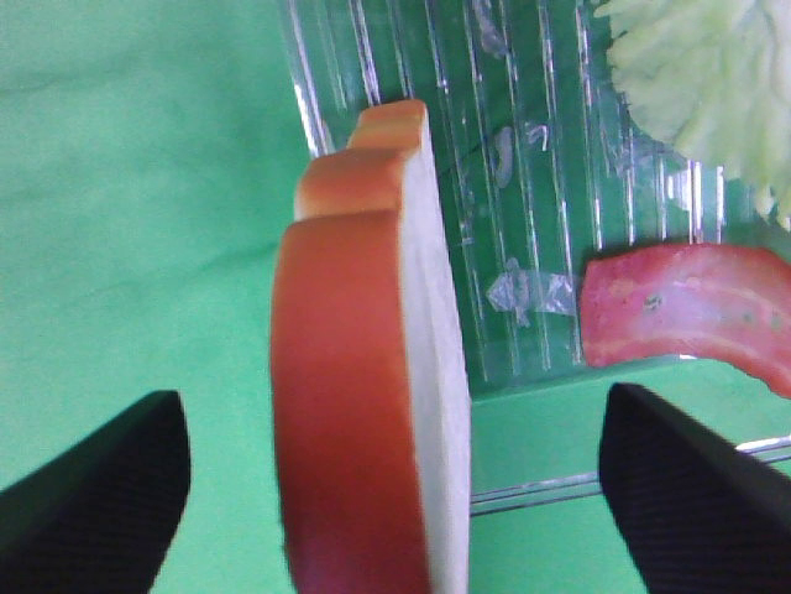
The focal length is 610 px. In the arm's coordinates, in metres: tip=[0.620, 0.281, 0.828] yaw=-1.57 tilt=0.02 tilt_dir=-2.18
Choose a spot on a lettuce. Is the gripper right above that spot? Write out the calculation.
Lettuce: pixel (701, 67)
Where the gripper would land: (383, 259)
Offset right in the picture: about 0.092 m
Offset up in the picture: about 0.066 m
Picture right, in the arm's axes = (cos(yaw), sin(yaw)) = (cos(-1.57), sin(-1.57)) = (0.001, -1.000)
Picture up, in the arm's axes = (-sin(yaw), cos(yaw)) = (1.000, 0.001)
Move = offset right * picture right + offset up * picture up = 0.092 * (0.001, -1.000) + 0.066 * (1.000, 0.001) = (0.066, -0.092) m
Goal = tip + move = (0.620, 0.281) + (0.066, -0.092) = (0.686, 0.189) m
Length of the move = sqrt(0.066^2 + (-0.092)^2) = 0.113 m
Lined up (within 0.02 m)? 0.113 >= 0.02, so no
